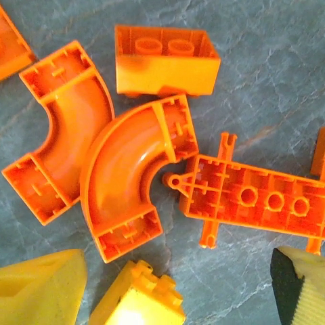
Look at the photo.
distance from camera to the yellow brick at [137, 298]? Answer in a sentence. The yellow brick at [137, 298] lies at roughly 12.0 centimeters from the camera.
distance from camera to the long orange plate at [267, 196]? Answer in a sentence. The long orange plate at [267, 196] lies at roughly 13.9 centimeters from the camera.
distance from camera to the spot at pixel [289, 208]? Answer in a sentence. The spot at pixel [289, 208] lies at roughly 14.2 centimeters from the camera.
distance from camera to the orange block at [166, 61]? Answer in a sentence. The orange block at [166, 61] lies at roughly 11.8 centimeters from the camera.
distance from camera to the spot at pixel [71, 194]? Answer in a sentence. The spot at pixel [71, 194] lies at roughly 13.3 centimeters from the camera.
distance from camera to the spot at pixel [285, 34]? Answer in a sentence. The spot at pixel [285, 34] lies at roughly 16.6 centimeters from the camera.
